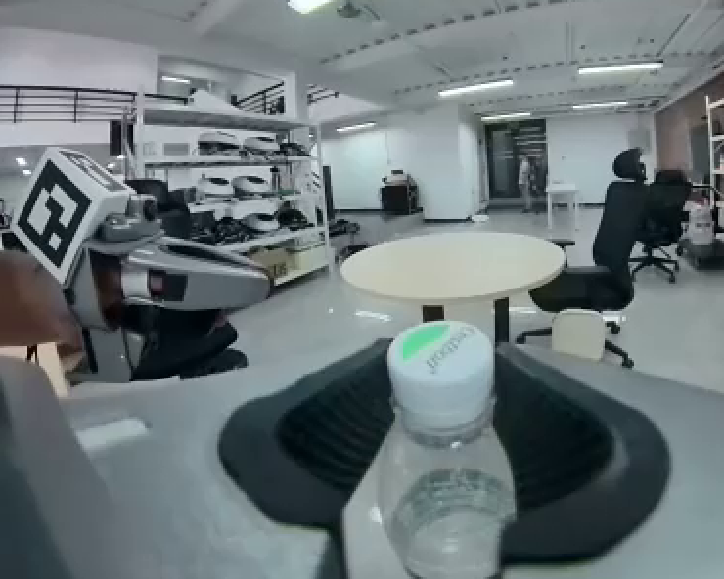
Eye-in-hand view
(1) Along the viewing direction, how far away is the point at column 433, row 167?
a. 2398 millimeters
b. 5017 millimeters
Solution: b. 5017 millimeters
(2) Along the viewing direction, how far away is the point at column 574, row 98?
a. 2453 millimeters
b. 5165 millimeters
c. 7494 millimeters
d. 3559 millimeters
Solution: d. 3559 millimeters
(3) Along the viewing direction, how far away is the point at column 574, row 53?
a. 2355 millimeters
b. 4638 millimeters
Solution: a. 2355 millimeters
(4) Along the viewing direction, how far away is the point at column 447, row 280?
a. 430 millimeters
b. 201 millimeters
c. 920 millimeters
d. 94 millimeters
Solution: c. 920 millimeters
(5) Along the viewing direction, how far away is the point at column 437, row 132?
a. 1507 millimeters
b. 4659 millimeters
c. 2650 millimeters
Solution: b. 4659 millimeters
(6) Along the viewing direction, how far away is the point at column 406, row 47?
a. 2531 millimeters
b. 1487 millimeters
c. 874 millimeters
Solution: a. 2531 millimeters
